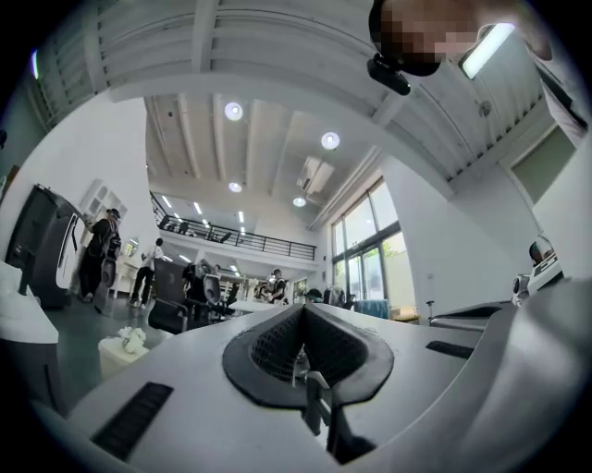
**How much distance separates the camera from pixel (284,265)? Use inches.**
234.3 inches

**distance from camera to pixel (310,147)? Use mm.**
4356 millimetres

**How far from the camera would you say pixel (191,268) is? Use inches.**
73.8 inches

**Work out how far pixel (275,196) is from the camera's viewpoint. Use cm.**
652.5 centimetres

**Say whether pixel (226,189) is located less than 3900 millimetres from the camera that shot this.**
no

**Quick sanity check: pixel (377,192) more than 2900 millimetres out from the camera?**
yes

